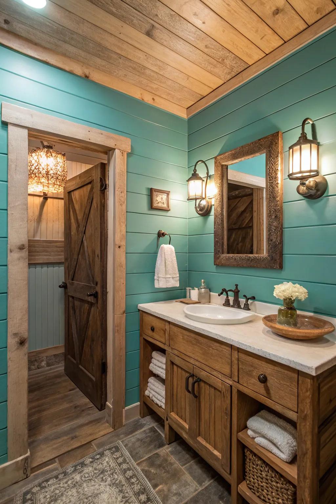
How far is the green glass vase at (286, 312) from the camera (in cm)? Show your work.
Opposite edges: (286, 297), (286, 326)
Physical size ≈ 14.6 cm
Apparent size = 326 - 297 = 29 px
Focal length ≈ 250 px
Distance from the camera = focal length × physical size / apparent size = 250 × 14.6 / 29 = 125.9 cm
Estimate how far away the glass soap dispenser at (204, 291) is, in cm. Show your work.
Opposite edges: (204, 279), (204, 303)
Physical size ≈ 19.9 cm
Apparent size = 303 - 279 = 24 px
Distance from the camera = focal length × physical size / apparent size = 250 × 19.9 / 24 = 207.3 cm
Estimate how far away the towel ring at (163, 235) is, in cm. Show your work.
Opposite edges: (157, 233), (170, 240)
Physical size ≈ 13.3 cm
Apparent size = √((170 - 157)² + (240 - 233)²) = 15 px
Distance from the camera = focal length × physical size / apparent size = 250 × 13.3 / 15 = 221.7 cm
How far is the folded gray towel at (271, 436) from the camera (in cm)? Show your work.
Opposite edges: (247, 421), (296, 453)
Physical size ≈ 27.1 cm
Apparent size = √((296 - 247)² + (453 - 421)²) = 59 px
Distance from the camera = focal length × physical size / apparent size = 250 × 27.1 / 59 = 114.8 cm
